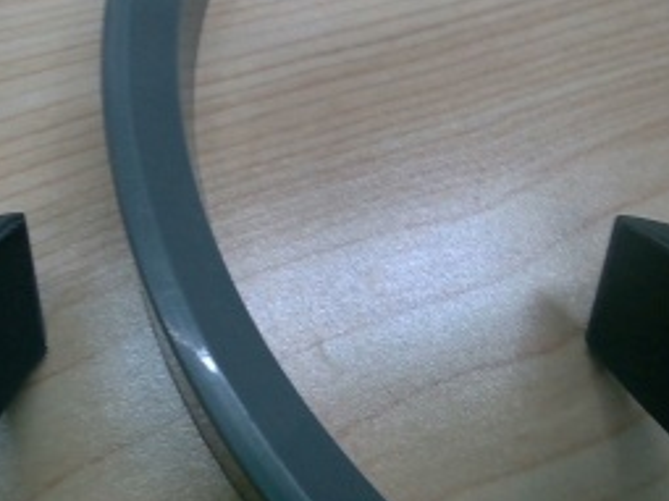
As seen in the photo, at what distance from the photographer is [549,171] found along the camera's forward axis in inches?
4.51

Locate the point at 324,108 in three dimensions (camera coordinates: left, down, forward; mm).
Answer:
(2, -29, 115)

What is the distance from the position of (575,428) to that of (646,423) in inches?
0.47

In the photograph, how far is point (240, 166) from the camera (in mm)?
108

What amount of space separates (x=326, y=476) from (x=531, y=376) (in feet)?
0.147

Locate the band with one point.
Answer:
(161, 266)

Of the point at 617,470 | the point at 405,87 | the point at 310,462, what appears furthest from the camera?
the point at 405,87

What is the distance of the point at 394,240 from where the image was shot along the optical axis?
10.5 centimetres

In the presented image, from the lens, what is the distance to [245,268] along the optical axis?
100 millimetres

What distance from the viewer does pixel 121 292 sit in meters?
0.096

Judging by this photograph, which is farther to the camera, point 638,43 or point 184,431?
point 638,43

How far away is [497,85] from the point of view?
122 millimetres

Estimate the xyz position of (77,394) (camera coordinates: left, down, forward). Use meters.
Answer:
(0.042, 0.023, 0.089)

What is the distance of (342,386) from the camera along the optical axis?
0.094 m

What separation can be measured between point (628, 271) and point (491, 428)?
0.032m

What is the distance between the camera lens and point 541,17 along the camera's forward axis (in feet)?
0.428

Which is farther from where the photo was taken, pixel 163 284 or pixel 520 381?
pixel 520 381

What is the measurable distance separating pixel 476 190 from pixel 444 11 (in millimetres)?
45
